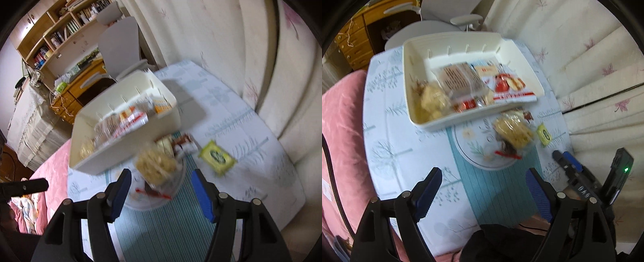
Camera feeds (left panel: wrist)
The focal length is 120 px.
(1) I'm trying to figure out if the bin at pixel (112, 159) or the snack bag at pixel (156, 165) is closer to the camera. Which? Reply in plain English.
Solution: The snack bag is closer to the camera.
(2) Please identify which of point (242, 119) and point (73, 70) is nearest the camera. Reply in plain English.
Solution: Point (242, 119), by the look of it.
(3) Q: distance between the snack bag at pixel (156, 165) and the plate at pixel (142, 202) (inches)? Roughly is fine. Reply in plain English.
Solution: I get 4 in.
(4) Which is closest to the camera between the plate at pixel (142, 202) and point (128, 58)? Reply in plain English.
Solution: Going with the plate at pixel (142, 202).
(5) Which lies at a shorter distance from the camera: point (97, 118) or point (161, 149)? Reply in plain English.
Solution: Pretty sure it's point (161, 149).
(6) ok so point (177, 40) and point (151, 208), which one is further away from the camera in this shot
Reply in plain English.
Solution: Point (177, 40), I'd say.
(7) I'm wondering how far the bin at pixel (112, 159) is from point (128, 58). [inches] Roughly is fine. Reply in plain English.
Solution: They're about 30 in apart.
